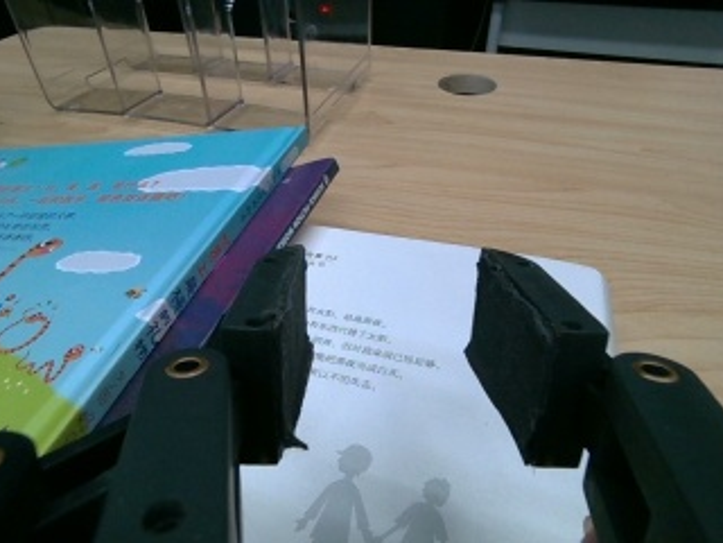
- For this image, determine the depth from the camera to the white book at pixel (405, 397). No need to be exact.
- About 145 mm.
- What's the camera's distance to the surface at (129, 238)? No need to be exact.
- That's 192 mm.
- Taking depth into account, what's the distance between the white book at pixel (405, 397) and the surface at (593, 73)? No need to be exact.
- I'd say 411 mm.
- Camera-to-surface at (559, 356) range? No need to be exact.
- It's 73 mm away.
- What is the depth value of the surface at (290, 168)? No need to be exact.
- It's about 231 mm away.
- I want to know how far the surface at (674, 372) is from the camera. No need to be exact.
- 68 mm, roughly.
